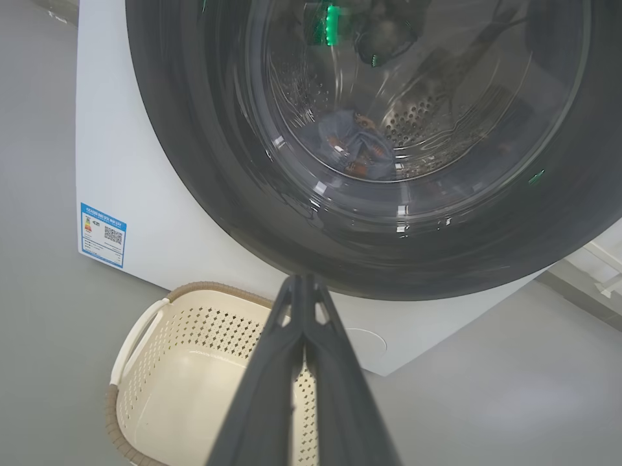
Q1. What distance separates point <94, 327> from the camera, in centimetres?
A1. About 44.3 centimetres.

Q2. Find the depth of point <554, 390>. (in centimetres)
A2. Roughly 82.8 centimetres from the viewpoint.

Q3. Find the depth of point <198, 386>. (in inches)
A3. 17.7 inches from the camera.

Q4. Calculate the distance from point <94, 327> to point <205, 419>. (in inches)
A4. Somewhere around 8.0 inches.

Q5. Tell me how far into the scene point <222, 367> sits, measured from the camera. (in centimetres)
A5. It's about 48.3 centimetres away.

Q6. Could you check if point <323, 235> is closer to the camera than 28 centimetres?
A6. Nope.

